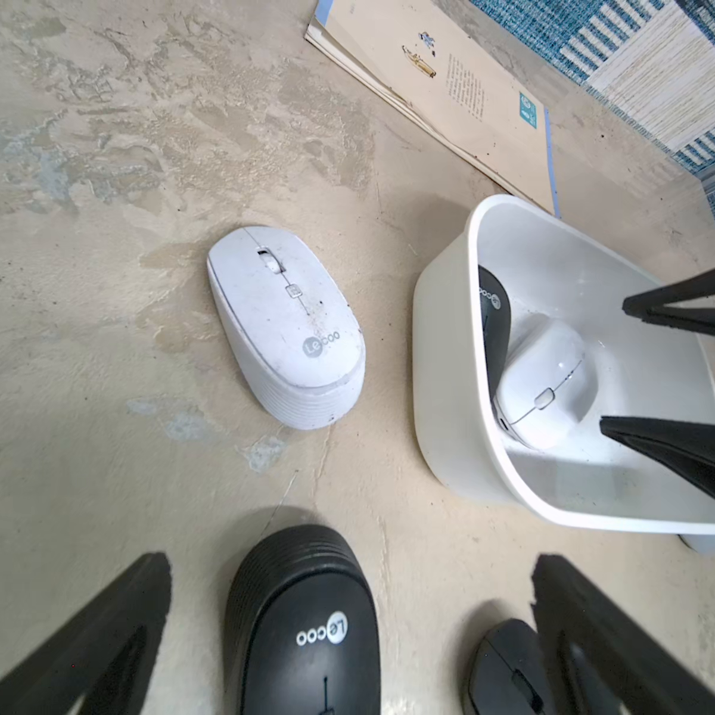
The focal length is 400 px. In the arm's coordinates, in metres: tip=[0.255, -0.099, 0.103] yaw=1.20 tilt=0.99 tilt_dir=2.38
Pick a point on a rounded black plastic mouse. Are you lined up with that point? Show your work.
Rounded black plastic mouse: pixel (301, 629)
Spot straight below the gripper: (263, 560)
Gap right in the image ≈ 0.011 m
Gap up in the image ≈ -0.020 m
Image right, in the arm's axes = (cos(yaw), sin(yaw)) = (cos(1.20), sin(1.20)) = (0.362, 0.932)
Image up, in the arm's axes = (-sin(yaw), cos(yaw)) = (-0.932, 0.362)
Move = gap right × image right + gap up × image up = 0.011 × (0.362, 0.932) + (-0.020) × (-0.932, 0.362) = (0.023, 0.003) m
New position = tip + move = (0.255, -0.099) + (0.023, 0.003) = (0.278, -0.096) m
Length of the move = √(0.023² + 0.003²) = 0.023 m
Lined up (within 0.02 m)? 0.023 ≥ 0.02, so no
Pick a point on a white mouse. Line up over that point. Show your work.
White mouse: pixel (293, 331)
Spot straight below the gripper: (263, 560)
Gap right in the image ≈ 0.000 m
Gap up in the image ≈ 0.085 m
Image right, in the arm's axes = (cos(yaw), sin(yaw)) = (cos(1.20), sin(1.20)) = (0.362, 0.932)
Image up, in the arm's axes = (-sin(yaw), cos(yaw)) = (-0.932, 0.362)
Move = gap right × image right + gap up × image up = 0.000 × (0.362, 0.932) + 0.085 × (-0.932, 0.362) = (-0.079, 0.031) m
New position = tip + move = (0.255, -0.099) + (-0.079, 0.031) = (0.176, -0.068) m
Length of the move = √((-0.079)² + 0.031²) = 0.085 m
Lined up to begin with (within 0.02 m)? 0.085 ≥ 0.02, so no
